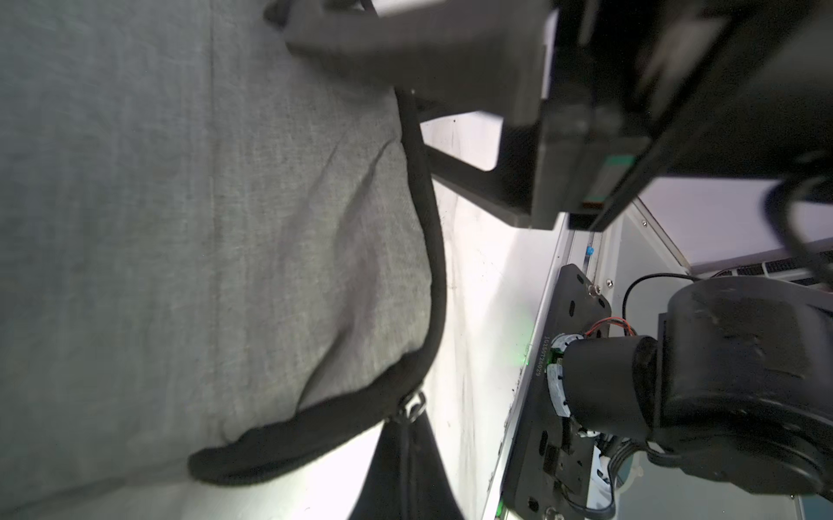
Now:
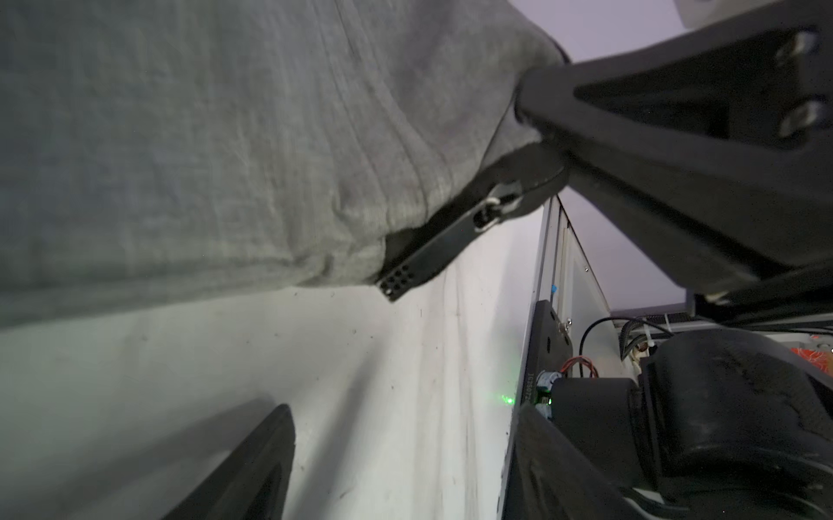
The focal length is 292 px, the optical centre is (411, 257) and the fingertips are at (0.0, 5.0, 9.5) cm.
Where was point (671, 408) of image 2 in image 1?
[670, 363]
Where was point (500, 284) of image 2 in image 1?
[508, 255]
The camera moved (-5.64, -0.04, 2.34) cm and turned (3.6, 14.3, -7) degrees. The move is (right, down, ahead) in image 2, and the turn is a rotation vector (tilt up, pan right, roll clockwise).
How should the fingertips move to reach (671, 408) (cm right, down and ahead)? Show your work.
In image 1: (670, 363)
Lens distortion: small
With the camera's turn undone = (670, 363) rotated by (-3.6, -14.3, 7) degrees = (553, 389)
Shift in x = 553 - 671 = -118 px
Pixels from centre = 553 - 411 = 142 px
Depth = (focal length · move right - pixels from centre · move ahead) / shift = (292 · (-5.64) - 142 · 2.34) / (-118) = (-1646.88 - 332.28) / (-118) = -1979.16 / (-118) = 16.8 cm
Right of the camera ≈ 15.0 cm
Down from the camera ≈ 8.2 cm
From the fingertips = (right, down, depth) - fingertips = (15.0, 8.2, 16.8) - (0.0, 5.0, 9.5) = (15.0, 3.2, 7.3) cm
Would the fingertips close on that exact spot? no
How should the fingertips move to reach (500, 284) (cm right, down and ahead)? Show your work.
In image 1: (508, 255)
Lens distortion: small
With the camera's turn undone = (508, 255) rotated by (-3.6, -14.3, 7) degrees = (431, 280)
Shift in x = 431 - 500 = -69 px
Pixels from centre = 431 - 411 = 20 px
Depth = (focal length · move right - pixels from centre · move ahead) / shift = (292 · (-5.64) - 20 · 2.34) / (-69) = (-1646.88 - 46.8) / (-69) = -1693.68 / (-69) = 24.5 cm
Right of the camera ≈ 7.5 cm
Down from the camera ≈ 2.1 cm
From the fingertips = (right, down, depth) - fingertips = (7.5, 2.1, 24.5) - (0.0, 5.0, 9.5) = (7.5, -2.9, 15.0) cm
Would the fingertips close on that exact spot? no
